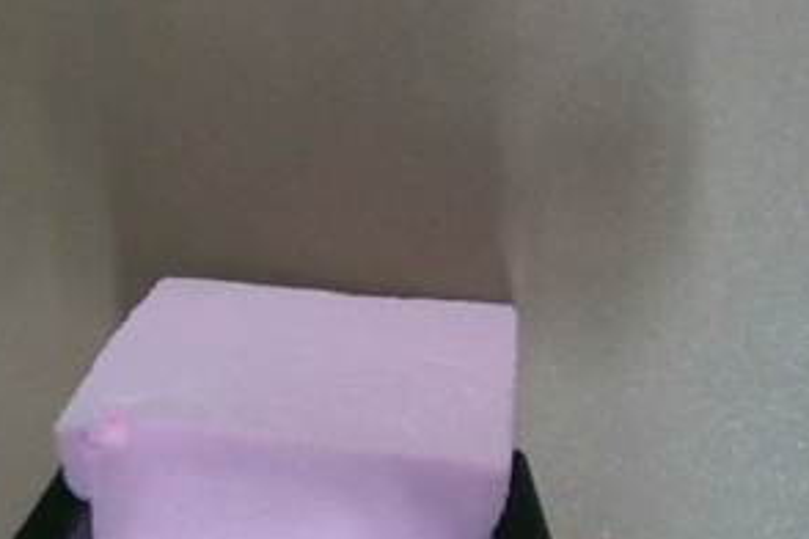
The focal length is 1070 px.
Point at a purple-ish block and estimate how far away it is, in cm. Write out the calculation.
Location: (287, 455)
Opposite edges: (95, 531), (489, 537)
Span in pixels = √((489 - 95)² + (537 - 531)²) = 394 px
Actual span ≈ 4.9 cm
Distance from the camera = focal length · actual span / span in pixels = 1070 · 4.9 / 394 = 13.3 cm
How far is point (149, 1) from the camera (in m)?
0.191
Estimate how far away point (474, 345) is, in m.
0.161
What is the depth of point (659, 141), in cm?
17.6
